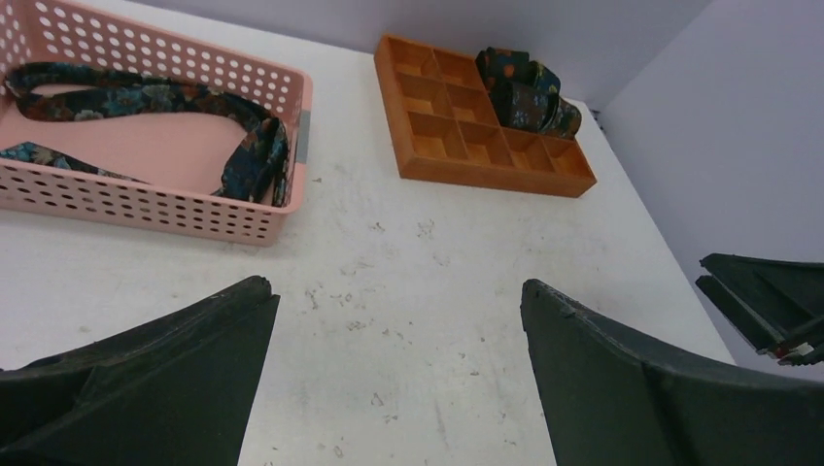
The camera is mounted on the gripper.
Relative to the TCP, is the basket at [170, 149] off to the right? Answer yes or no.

No.

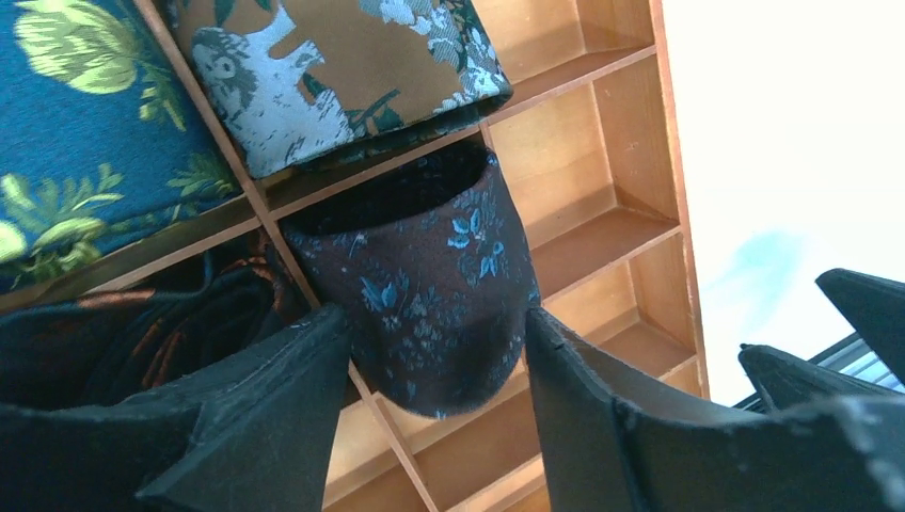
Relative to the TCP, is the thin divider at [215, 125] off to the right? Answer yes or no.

No.

